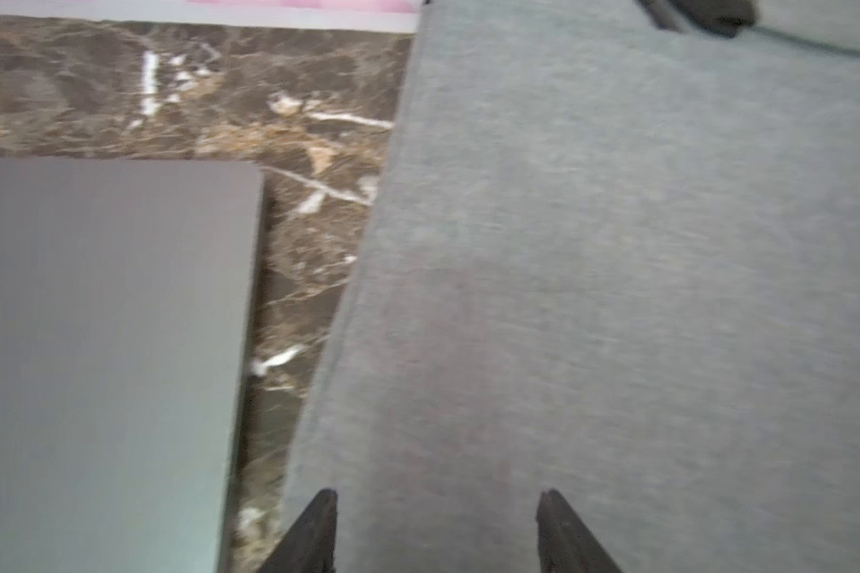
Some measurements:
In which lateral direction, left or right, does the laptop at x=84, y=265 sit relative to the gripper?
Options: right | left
left
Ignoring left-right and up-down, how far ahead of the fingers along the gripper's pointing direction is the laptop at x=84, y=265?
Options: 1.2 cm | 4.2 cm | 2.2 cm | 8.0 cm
8.0 cm
